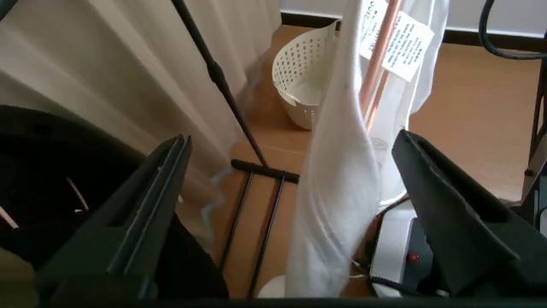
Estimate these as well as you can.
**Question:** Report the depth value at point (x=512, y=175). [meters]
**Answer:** about 1.18 m

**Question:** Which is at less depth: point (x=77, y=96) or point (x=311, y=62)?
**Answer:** point (x=77, y=96)

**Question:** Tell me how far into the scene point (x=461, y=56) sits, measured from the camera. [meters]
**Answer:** about 1.40 m

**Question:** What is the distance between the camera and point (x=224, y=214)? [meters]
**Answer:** about 1.41 m

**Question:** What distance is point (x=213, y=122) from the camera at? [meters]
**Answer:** about 1.23 m

